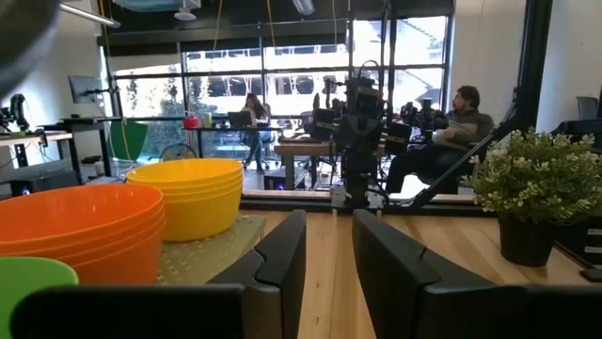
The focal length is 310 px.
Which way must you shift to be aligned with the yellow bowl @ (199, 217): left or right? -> left
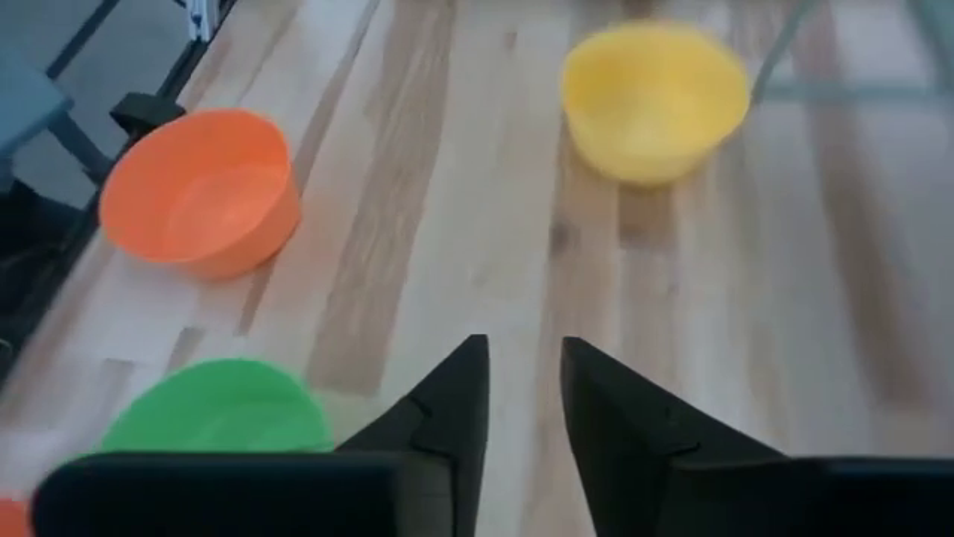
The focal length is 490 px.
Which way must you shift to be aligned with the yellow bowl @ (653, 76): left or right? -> right
